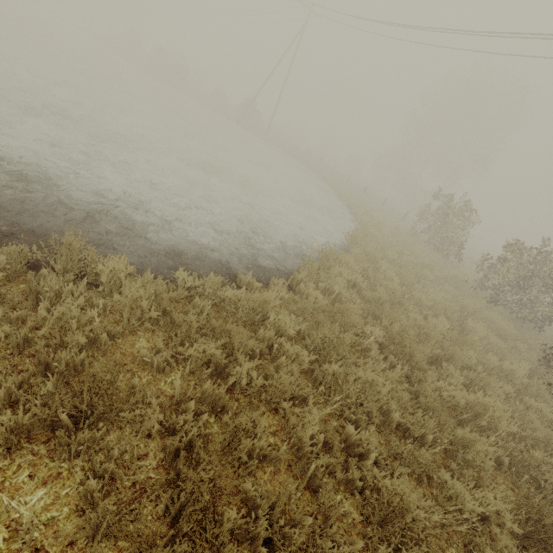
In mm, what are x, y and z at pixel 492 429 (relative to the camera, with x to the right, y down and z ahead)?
(3691, 2611, 4734)

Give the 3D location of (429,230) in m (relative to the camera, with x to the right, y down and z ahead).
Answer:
(9.65, -2.93, 17.50)

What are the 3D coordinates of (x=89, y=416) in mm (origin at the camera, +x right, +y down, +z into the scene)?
(-1656, 1243, 2447)

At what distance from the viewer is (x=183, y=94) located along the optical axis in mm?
31984

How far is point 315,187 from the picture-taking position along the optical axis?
67.2 ft

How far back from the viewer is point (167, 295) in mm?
3574

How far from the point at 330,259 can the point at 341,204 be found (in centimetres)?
1272

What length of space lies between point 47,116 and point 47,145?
2752 mm

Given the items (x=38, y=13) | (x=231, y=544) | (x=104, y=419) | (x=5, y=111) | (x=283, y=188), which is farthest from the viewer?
(x=38, y=13)

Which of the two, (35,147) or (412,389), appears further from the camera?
(35,147)

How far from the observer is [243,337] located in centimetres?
333

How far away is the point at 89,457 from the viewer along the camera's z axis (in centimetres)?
227

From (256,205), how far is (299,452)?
8818 millimetres

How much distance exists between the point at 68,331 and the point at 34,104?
10.1 meters

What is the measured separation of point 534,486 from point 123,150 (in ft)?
40.7

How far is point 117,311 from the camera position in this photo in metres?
3.55

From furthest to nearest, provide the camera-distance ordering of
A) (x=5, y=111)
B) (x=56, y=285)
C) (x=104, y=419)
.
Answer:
(x=5, y=111)
(x=56, y=285)
(x=104, y=419)

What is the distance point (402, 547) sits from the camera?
2.59 metres

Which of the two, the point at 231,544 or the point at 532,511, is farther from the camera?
the point at 532,511

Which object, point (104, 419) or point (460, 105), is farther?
point (460, 105)

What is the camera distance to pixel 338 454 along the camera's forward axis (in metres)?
2.94

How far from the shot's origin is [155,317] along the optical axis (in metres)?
3.25
